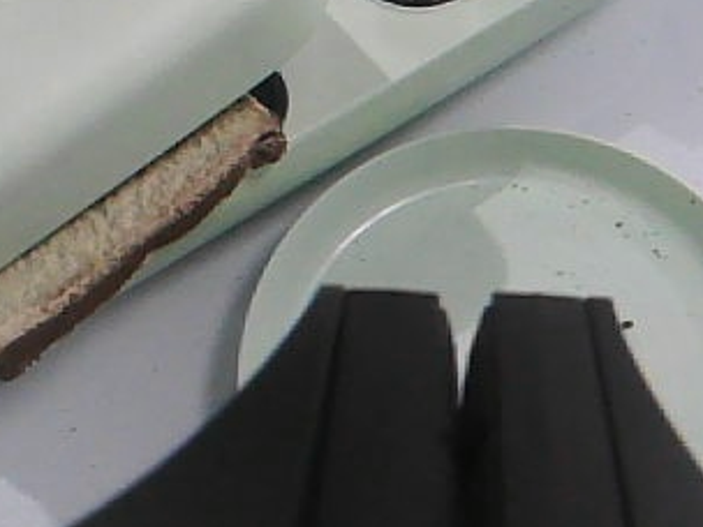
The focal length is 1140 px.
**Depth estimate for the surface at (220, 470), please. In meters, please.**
The camera is 0.085 meters from the surface at (220, 470).

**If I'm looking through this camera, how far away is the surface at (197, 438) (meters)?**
It's 0.090 meters away.

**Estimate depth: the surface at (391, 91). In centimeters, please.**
It's about 39.9 centimeters away.

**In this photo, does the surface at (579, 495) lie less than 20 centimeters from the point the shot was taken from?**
Yes.

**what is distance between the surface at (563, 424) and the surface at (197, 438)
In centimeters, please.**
About 2.9 centimeters.

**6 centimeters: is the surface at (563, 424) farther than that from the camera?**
Yes.

